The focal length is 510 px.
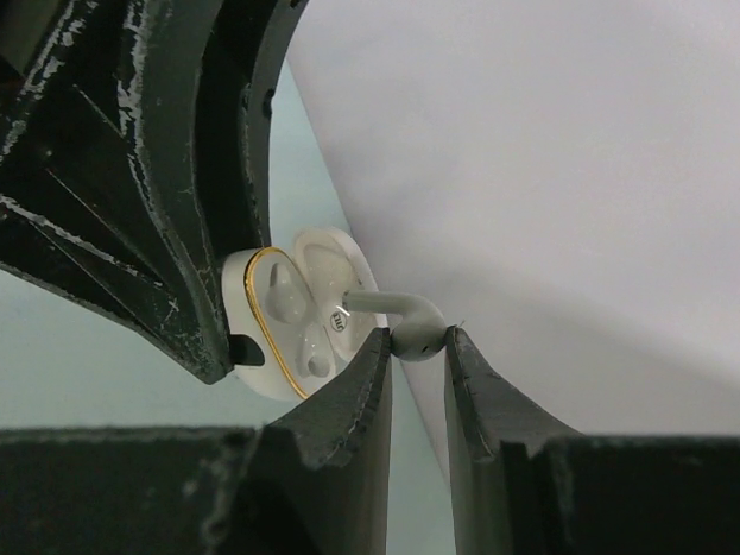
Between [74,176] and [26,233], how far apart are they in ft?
0.084

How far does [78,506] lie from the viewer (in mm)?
33

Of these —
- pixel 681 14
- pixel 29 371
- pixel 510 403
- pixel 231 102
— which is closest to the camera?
pixel 510 403

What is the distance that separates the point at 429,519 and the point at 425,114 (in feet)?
1.702

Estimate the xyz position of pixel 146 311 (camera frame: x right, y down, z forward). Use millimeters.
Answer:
(-66, 10, 158)

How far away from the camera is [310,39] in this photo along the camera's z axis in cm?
72.2

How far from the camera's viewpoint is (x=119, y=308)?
0.521 ft

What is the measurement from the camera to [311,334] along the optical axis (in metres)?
0.165

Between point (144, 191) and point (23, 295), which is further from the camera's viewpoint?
point (23, 295)

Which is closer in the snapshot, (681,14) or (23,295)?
(23,295)

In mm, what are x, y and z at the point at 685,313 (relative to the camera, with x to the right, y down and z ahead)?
(328, 37, 499)

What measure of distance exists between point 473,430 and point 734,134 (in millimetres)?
527

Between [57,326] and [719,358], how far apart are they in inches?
23.94

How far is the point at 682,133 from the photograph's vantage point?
47.5cm

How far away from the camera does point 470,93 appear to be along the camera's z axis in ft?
1.943

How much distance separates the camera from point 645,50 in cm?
48.2

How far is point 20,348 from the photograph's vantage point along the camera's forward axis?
0.405 metres

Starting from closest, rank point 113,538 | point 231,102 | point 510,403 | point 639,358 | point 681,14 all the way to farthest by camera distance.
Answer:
point 113,538 → point 510,403 → point 231,102 → point 681,14 → point 639,358

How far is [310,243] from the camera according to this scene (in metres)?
0.165

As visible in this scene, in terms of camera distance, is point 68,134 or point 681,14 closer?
point 68,134

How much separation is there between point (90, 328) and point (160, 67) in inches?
15.63

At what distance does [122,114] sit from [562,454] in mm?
105

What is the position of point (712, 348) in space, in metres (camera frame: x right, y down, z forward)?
(0.352, 0.073, 0.490)
